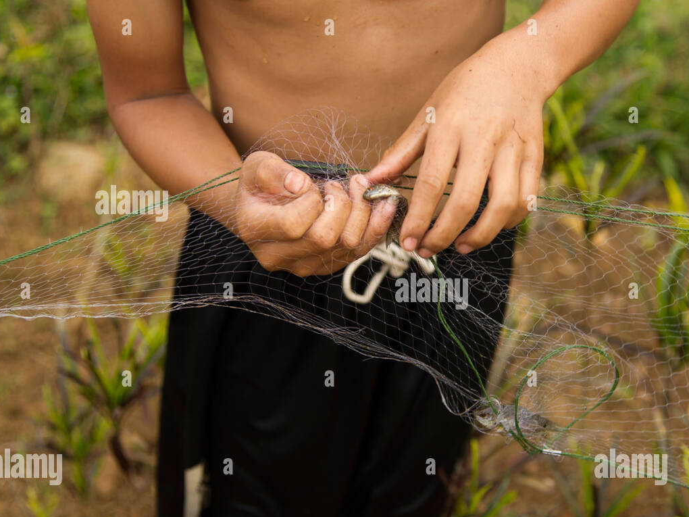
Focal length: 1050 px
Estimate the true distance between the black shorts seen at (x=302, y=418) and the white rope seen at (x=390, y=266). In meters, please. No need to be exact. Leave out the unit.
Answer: 0.15
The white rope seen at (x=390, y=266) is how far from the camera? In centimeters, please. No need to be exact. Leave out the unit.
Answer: 84
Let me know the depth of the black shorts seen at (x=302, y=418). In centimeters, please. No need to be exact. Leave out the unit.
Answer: 89
